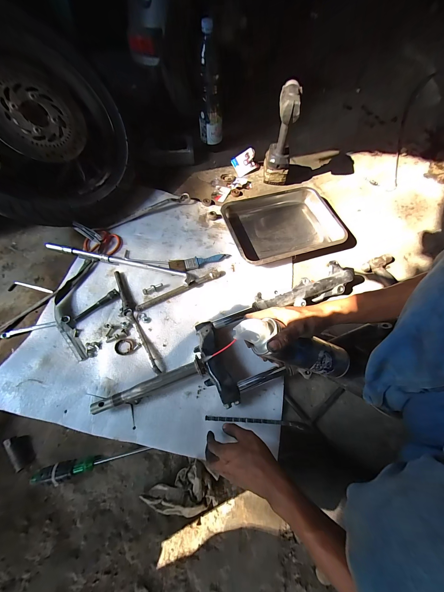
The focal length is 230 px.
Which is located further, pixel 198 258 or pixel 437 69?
pixel 437 69

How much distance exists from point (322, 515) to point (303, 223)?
74.2cm

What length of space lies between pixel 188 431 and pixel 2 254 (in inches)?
28.69

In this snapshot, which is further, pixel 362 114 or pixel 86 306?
pixel 362 114

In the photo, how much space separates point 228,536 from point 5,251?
91.5cm

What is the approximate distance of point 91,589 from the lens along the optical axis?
0.378m

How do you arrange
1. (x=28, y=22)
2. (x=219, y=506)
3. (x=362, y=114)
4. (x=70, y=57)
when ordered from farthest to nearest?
1. (x=362, y=114)
2. (x=70, y=57)
3. (x=28, y=22)
4. (x=219, y=506)

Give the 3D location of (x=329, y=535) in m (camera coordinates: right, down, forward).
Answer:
(0.133, 0.296, 0.261)

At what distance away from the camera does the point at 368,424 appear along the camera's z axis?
0.491 m

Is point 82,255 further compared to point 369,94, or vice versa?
point 369,94

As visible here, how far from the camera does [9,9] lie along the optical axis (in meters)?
0.577

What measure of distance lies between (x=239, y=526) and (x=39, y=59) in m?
1.185

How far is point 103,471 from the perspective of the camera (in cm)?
45.9

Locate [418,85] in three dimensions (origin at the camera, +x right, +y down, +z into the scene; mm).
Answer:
(902, -956, 1065)

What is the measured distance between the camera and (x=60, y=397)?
51.6 centimetres

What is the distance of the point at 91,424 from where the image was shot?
49.8cm

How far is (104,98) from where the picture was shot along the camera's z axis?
707 millimetres

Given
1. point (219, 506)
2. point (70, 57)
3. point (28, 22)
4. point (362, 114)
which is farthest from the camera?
point (362, 114)

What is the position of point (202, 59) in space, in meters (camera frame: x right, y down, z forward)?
(-0.056, -0.694, 0.718)

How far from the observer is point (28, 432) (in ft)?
1.603

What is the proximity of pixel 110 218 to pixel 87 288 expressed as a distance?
23.5 cm

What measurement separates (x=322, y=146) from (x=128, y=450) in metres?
1.209

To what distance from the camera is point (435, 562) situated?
0.313 feet
